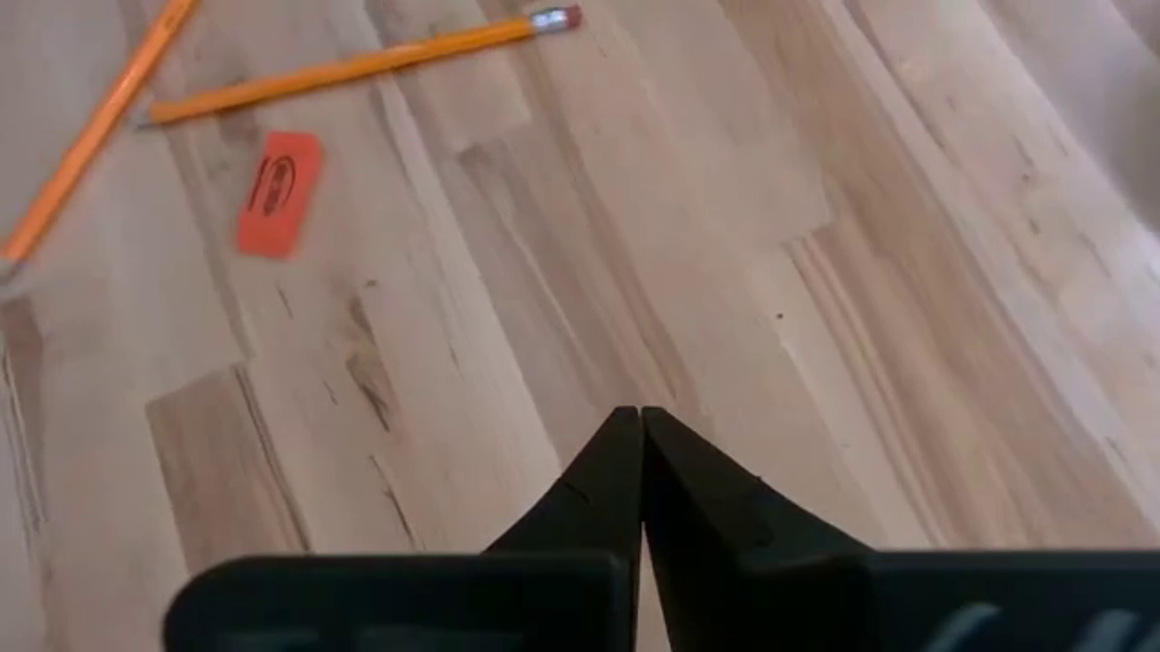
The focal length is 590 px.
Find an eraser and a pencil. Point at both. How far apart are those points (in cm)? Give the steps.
Eraser: pixel (272, 220), depth ≈ 22.1 cm
Pencil: pixel (33, 225), depth ≈ 22.6 cm
Offset in the image plane ≈ 9.6 cm
Depth offset = 22.6 - 22.1 = 0.5 cm
Distance = sqrt(offset in the image plane^2 + depth offset^2) = sqrt(9.6^2 + 0.5^2) = 9.6 cm
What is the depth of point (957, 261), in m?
0.208
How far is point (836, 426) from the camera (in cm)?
19.9
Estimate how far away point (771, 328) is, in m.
0.206
